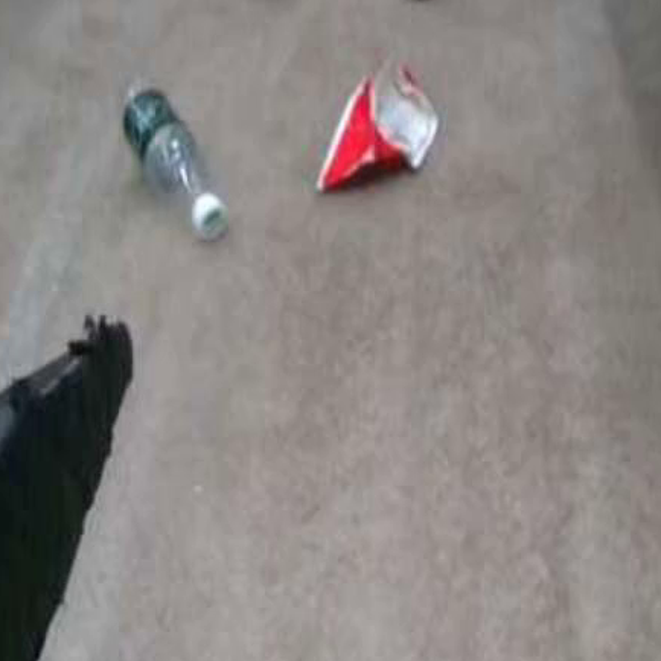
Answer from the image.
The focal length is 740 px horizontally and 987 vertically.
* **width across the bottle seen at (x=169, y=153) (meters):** 0.059
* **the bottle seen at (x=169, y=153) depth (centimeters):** 75.1
